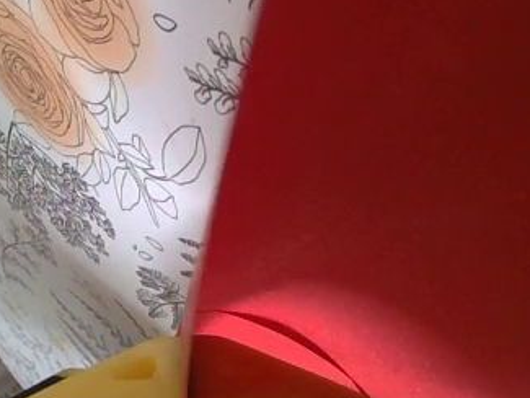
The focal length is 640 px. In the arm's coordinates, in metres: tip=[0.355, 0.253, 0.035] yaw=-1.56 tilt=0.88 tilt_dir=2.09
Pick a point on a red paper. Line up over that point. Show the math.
Red paper: pixel (455, 201)
Where the gripper would land: (285, 270)
Error right in the picture ≈ 0.017 m
Error up in the picture ≈ 0.033 m
Picture right, in the arm's axes = (cos(yaw), sin(yaw)) = (cos(-1.56), sin(-1.56)) = (0.011, -1.000)
Picture up, in the arm's axes = (-sin(yaw), cos(yaw)) = (1.000, 0.011)
Move = error right · picture right + error up · picture up = 0.017 · (0.011, -1.000) + 0.033 · (1.000, 0.011) = (0.033, -0.017) m
Goal = tip + move = (0.355, 0.253) + (0.033, -0.017) = (0.388, 0.236) m
Length of the move = √(0.033² + (-0.017)²) = 0.037 m
Lined up already (within 0.02 m)? 0.037 ≥ 0.02, so no
